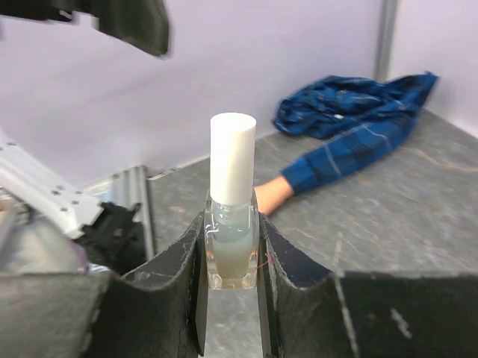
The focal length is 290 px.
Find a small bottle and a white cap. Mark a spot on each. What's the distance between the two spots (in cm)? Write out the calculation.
Small bottle: at (231, 212), depth ≈ 11.0 cm
White cap: at (233, 130), depth ≈ 9.7 cm
Offset in the image plane ≈ 2.9 cm
Depth offset = 11.0 − 9.7 = 1.3 cm
Distance = √(offset in the image plane² + depth offset²) = √(2.9² + 1.3²) = 3.2 cm
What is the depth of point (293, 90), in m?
0.798
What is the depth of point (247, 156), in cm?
10.4
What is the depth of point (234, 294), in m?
0.479
